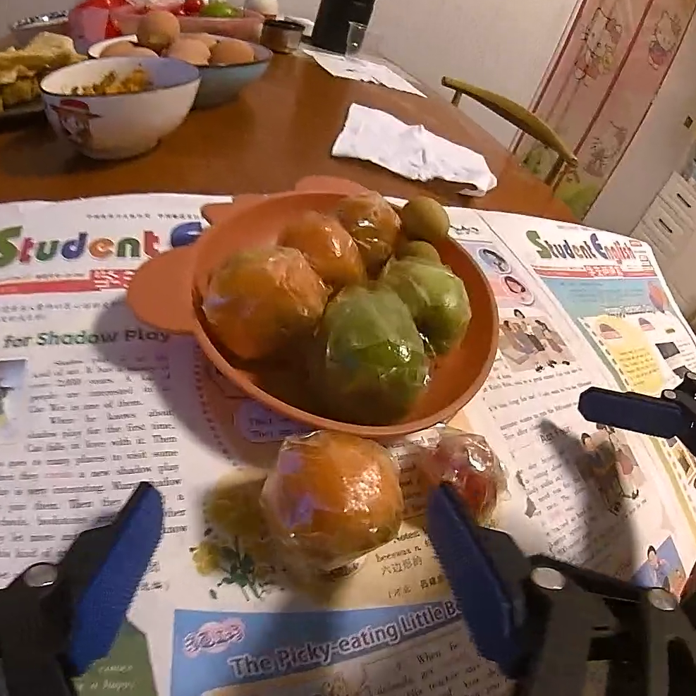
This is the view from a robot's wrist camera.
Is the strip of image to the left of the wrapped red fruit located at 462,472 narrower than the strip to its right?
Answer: No.
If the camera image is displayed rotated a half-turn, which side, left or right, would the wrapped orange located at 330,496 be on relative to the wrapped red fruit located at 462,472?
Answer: Right.
